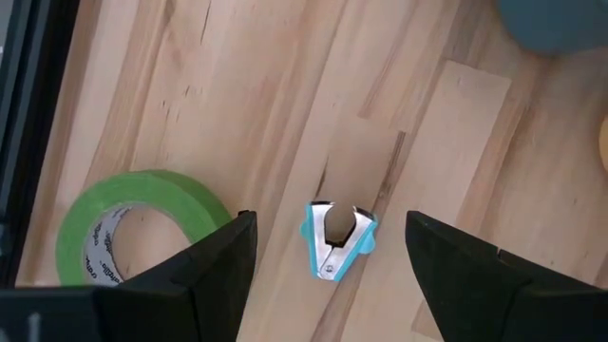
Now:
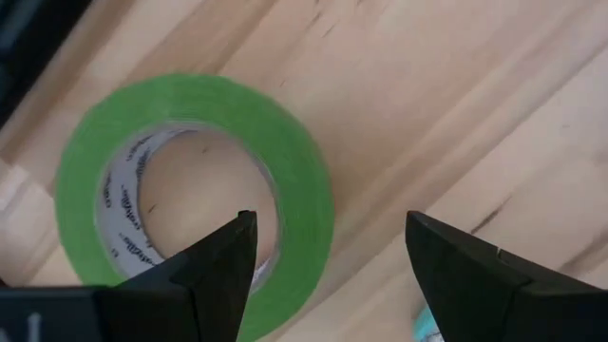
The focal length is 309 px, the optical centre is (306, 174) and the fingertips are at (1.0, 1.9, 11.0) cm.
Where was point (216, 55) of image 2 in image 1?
[124, 158]
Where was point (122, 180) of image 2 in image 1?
[98, 257]
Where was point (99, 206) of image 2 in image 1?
[89, 278]
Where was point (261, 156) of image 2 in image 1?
[168, 210]
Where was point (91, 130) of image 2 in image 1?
[66, 235]
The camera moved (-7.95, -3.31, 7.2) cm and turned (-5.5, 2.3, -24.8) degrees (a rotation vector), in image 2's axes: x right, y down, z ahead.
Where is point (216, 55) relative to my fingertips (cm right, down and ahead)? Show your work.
In image 1: (124, 158)
Lens distortion: small
Without the rotation = (124, 158) rotated by (5.5, -2.3, 24.8) degrees = (134, 47)
Parallax in x = 134 - 216 = -82 px
Pixels from centre = 134 - 306 = -172 px
Depth = (focal length · move right - pixels from centre · move ahead) / parallax = (309 · (-7.95) - (-172) · 7.2) / (-82) = (-2456.55 - (-1238.4)) / (-82) = -1218.15 / (-82) = 14.9 cm
Right of the camera = (x - centre x) · depth / focal length = (216 - 306) · 14.9 / 309 = -4.3 cm
Down from the camera = (y - centre y) · depth / focal length = (55 - 174) · 14.9 / 309 = -5.7 cm
Offset = (right, down, depth) - fingertips = (-4.3, -5.7, 14.9) - (1.0, 1.9, 11.0) = (-5.3, -7.6, 3.9) cm
Between the fingers? no
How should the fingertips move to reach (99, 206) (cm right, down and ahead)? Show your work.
In image 1: (89, 278)
Lens distortion: small
Without the rotation = (89, 278) rotated by (5.5, -2.3, 24.8) degrees = (55, 146)
Parallax in y = 146 - 206 = -60 px
Pixels from centre = 146 - 174 = -28 px
Depth = (focal length · move down - pixels from centre · move ahead) / parallax = (309 · (-3.31) - (-28) · 7.2) / (-60) = (-1022.79 - (-201.6)) / (-60) = -821.19 / (-60) = 13.7 cm
Right of the camera ≈ -9.4 cm
Down from the camera ≈ 1.5 cm
Offset = (right, down, depth) - fingertips = (-9.4, 1.5, 13.7) - (1.0, 1.9, 11.0) = (-10.4, -0.4, 2.7) cm
Between the fingers? no
